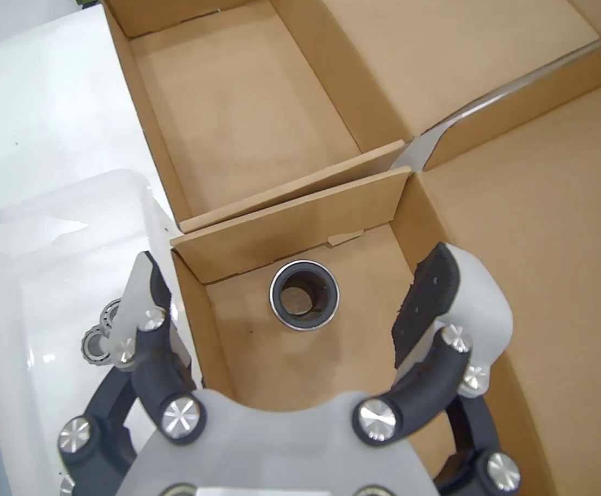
The spot at pixel [66, 97] sits 28.5 centimeters from the camera.
Checking the spot at pixel [19, 182] against the spot at pixel [359, 163], the farther from the camera turns out to be the spot at pixel [19, 182].
Taking depth into account, the spot at pixel [19, 182] and the spot at pixel [66, 97] are 11.7 centimeters apart.
The camera sees the spot at pixel [298, 281] at a depth of 22.0 centimeters.
